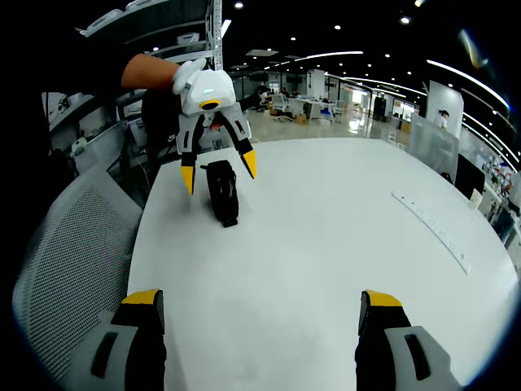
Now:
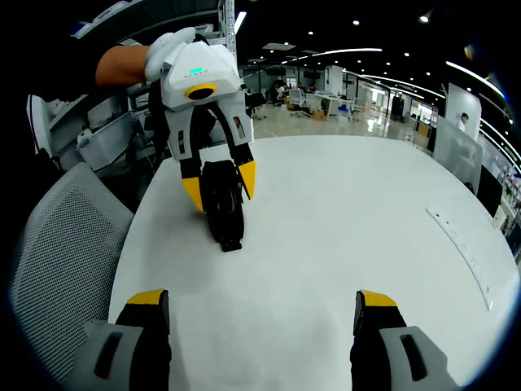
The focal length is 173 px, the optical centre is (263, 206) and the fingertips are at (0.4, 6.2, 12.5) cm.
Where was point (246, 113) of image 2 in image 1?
[243, 118]
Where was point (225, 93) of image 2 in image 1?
[226, 106]
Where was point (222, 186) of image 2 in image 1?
[224, 177]
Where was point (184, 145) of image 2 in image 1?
[187, 142]
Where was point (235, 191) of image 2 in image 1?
[232, 181]
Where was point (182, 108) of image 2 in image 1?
[194, 115]
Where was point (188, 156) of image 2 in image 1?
[189, 150]
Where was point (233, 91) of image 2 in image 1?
[231, 104]
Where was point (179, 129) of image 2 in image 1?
[186, 130]
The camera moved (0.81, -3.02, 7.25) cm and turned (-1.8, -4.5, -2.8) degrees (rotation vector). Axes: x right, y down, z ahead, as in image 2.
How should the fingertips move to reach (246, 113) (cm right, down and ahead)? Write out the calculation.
Same point in image 1: (243, 118)
Lens distortion: too large to triangulate
Depth ~ 17.1 cm
Right of the camera ~ -1.9 cm
Down from the camera ~ -10.3 cm
From the fingertips = (right, down, depth) - fingertips = (-1.9, -10.3, 17.1) - (0.4, 6.2, 12.5) = (-2.3, -16.5, 4.6) cm
Between the fingers? no
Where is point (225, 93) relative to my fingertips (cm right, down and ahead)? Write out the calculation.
Same point in image 1: (226, 106)
Lens distortion: too large to triangulate
Depth ~ 13.3 cm
Right of the camera ~ -3.6 cm
Down from the camera ~ -10.6 cm
From the fingertips = (right, down, depth) - fingertips = (-3.6, -10.6, 13.3) - (0.4, 6.2, 12.5) = (-4.0, -16.8, 0.8) cm
Between the fingers? no
